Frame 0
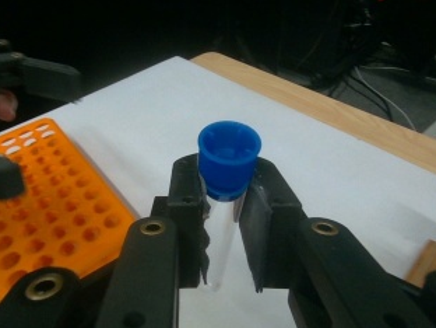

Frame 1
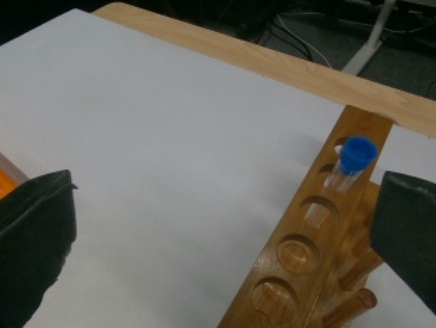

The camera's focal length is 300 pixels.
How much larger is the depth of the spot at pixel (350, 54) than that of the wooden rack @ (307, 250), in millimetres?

1428

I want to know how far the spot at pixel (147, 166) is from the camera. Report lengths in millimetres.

313

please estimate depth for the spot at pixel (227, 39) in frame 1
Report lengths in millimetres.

513

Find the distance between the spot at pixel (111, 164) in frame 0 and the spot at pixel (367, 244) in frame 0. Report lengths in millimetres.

315

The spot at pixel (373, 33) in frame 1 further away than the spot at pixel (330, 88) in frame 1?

yes

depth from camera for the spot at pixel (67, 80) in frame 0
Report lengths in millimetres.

205

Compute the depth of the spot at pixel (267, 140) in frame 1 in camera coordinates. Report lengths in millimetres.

338

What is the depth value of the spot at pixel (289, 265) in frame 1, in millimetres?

165

